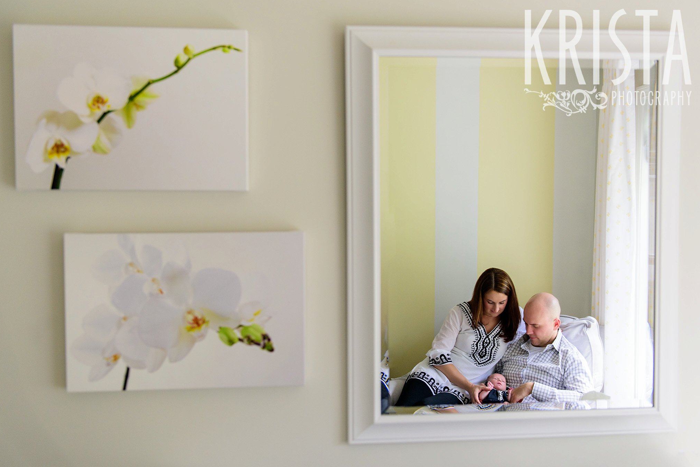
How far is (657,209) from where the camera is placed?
45.3 inches

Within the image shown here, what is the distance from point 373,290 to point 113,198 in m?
0.65

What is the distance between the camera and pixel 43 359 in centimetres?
108

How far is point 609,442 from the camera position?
118 cm

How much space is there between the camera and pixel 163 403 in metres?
1.10

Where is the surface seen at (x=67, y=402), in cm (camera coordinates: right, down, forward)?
(-67, 40, 108)

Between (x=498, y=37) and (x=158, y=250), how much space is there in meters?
0.94

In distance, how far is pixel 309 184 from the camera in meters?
1.10

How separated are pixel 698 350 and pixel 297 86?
123 cm

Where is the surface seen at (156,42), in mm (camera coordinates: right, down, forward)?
(-436, -432, 1028)

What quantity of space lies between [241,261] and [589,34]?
1.01m

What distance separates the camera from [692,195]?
1176 mm

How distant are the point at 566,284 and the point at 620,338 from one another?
0.22 metres

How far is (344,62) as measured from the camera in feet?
3.55

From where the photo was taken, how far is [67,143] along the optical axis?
103 centimetres

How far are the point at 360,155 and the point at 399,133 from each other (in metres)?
0.11

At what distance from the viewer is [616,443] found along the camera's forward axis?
1.18 meters

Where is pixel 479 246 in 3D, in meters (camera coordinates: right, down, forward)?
(0.31, 0.03, 1.09)
